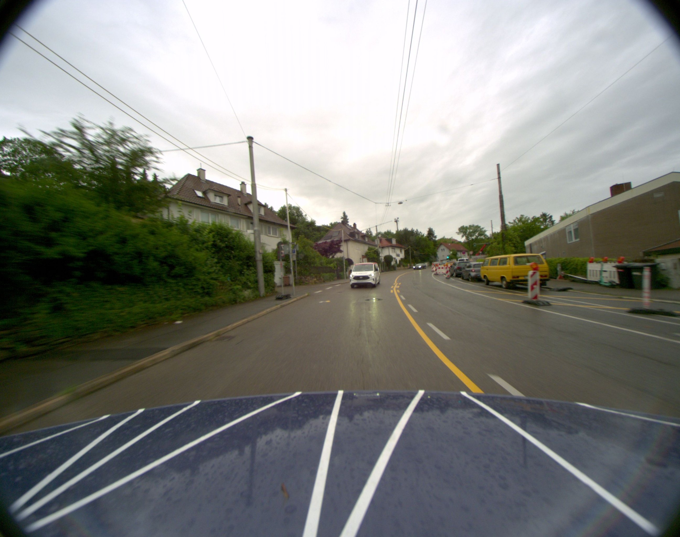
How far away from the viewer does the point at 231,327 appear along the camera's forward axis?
687cm

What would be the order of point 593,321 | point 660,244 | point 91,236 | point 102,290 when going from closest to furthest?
point 91,236 → point 102,290 → point 593,321 → point 660,244

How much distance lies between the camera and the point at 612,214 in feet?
75.4

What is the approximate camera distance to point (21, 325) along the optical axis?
457cm

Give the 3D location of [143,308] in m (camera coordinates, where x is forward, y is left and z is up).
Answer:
(7.04, 5.85, -1.09)

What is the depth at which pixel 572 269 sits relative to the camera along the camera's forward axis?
45.1 ft

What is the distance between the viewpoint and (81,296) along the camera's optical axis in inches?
224

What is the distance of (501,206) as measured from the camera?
2154cm

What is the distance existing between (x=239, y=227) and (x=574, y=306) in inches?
1050

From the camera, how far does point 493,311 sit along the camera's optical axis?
856 cm

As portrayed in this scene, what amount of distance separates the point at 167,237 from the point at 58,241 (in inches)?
123

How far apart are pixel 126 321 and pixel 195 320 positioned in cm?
198

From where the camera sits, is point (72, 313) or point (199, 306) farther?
point (199, 306)

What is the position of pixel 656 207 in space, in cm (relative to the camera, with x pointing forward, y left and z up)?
(2166, -2861, 582)

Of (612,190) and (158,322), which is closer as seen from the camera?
(158,322)

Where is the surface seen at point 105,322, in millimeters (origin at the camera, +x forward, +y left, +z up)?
(5739, 5670, -1234)

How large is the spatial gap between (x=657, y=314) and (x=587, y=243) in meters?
24.0

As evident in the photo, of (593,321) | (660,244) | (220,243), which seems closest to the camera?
(593,321)

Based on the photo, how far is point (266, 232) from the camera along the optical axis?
2890 centimetres

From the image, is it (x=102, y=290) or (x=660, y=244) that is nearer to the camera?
(x=102, y=290)

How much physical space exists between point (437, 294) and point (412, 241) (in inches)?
2402

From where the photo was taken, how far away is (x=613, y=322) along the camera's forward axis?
651 cm

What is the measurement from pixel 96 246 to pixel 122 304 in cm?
168
